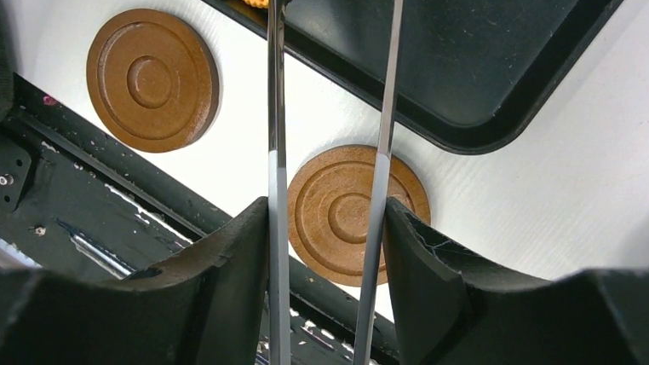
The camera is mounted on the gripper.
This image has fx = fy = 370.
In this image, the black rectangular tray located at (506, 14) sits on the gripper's right.
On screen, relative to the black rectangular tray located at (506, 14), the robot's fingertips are lower.
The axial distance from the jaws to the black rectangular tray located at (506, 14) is 141 millimeters.
